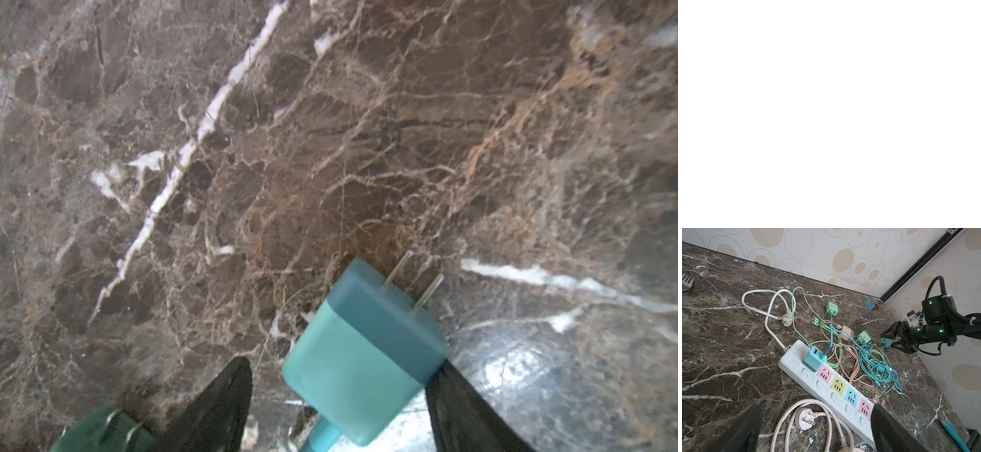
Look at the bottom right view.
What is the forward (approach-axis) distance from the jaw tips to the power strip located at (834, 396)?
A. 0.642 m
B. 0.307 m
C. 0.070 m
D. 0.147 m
D. 0.147 m

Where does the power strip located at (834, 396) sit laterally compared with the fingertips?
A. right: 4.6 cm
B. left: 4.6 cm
A. right: 4.6 cm

